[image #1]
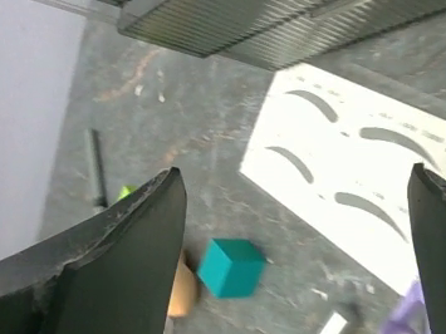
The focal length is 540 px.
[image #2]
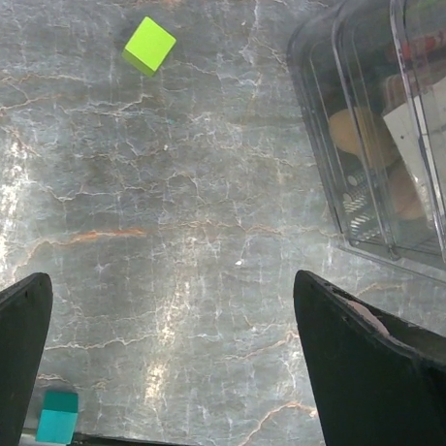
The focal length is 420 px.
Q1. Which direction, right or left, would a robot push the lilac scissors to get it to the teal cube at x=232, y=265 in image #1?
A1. left

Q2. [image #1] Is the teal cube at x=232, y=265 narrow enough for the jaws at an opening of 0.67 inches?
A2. Nope.

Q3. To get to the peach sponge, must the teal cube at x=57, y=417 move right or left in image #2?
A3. right

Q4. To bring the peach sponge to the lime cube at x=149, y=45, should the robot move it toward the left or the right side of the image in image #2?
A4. left

